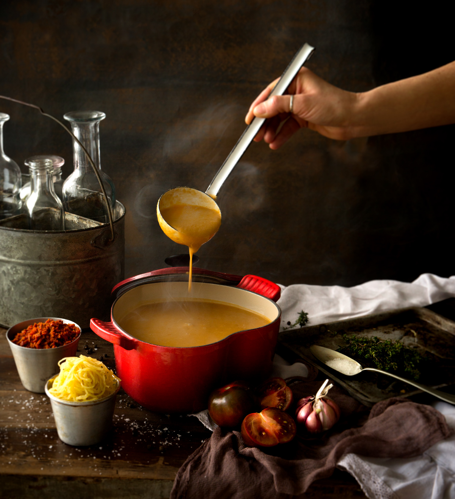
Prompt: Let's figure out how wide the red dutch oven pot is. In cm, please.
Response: 21.4

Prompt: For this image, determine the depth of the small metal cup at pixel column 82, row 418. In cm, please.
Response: 82.7

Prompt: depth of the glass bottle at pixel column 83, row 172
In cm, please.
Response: 108.9

